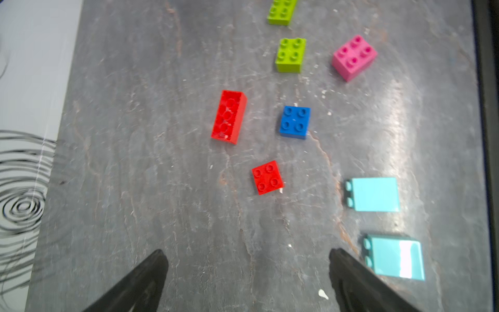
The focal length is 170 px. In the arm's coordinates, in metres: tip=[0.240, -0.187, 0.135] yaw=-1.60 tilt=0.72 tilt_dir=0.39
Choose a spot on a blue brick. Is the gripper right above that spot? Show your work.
Blue brick: at (294, 122)
Going straight down, the gripper lands at: (282, 218)
Error right in the picture ≈ 0.021 m
Error up in the picture ≈ 0.106 m
Picture right, in the arm's axes = (cos(yaw), sin(yaw)) = (cos(-1.60), sin(-1.60)) = (-0.029, -1.000)
Picture up, in the arm's axes = (-sin(yaw), cos(yaw)) = (1.000, -0.029)
Move = error right · picture right + error up · picture up = 0.021 · (-0.029, -1.000) + 0.106 · (1.000, -0.029) = (0.105, -0.024) m
Goal = tip + move = (0.240, -0.187) + (0.105, -0.024) = (0.345, -0.211) m
Length of the move = √(0.105² + (-0.024)²) = 0.108 m
Lined up (within 0.02 m)? 0.108 ≥ 0.02, so no
